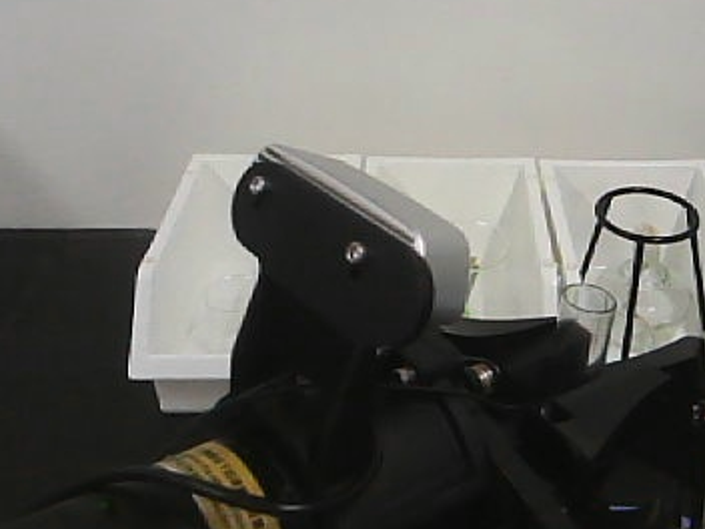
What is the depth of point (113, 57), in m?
0.925
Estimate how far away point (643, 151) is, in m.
0.953
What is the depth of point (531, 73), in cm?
92.8
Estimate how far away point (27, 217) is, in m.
0.997
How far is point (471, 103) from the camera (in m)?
0.942
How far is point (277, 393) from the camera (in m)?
0.256
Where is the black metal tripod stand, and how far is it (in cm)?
(601, 217), 89.9 cm
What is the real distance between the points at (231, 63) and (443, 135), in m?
0.214
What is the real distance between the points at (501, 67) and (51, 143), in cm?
44.7
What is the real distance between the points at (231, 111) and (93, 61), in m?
0.136
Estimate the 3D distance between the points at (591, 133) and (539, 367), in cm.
64.0
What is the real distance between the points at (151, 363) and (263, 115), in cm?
29.4
